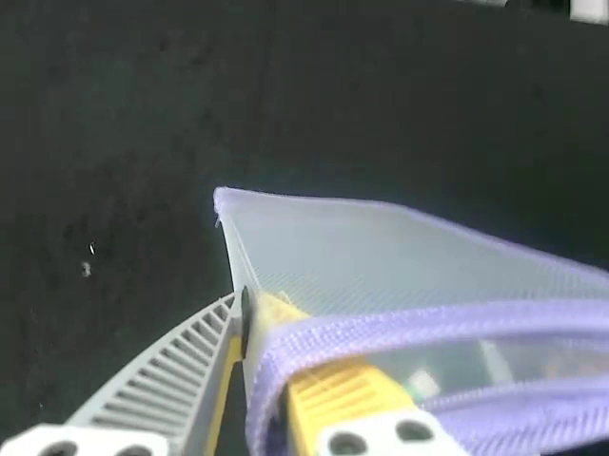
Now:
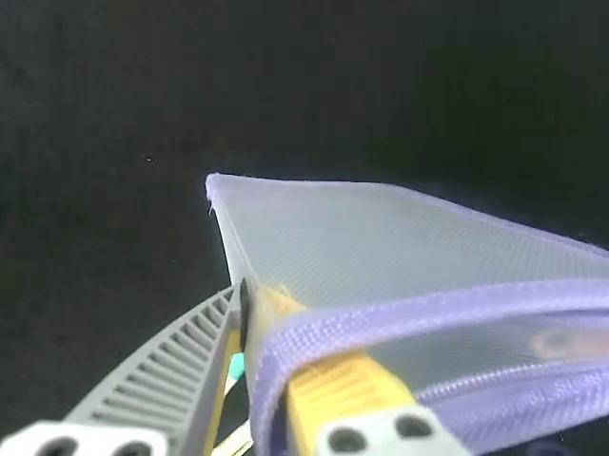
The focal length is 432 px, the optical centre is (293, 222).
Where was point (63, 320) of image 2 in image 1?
hidden
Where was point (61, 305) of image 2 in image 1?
hidden
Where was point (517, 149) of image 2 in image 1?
out of view
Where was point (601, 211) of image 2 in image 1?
out of view
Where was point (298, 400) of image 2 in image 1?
on the gripper
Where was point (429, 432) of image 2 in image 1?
on the gripper
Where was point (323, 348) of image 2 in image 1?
moved
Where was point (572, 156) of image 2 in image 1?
out of view
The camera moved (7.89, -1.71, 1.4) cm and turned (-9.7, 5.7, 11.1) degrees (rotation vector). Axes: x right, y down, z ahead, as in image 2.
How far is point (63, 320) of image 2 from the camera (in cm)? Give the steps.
In image 1: hidden, so can't triangulate
Estimated depth ≈ 28.1 cm
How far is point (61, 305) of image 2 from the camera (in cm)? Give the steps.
In image 1: hidden, so can't triangulate
Estimated depth ≈ 28.1 cm
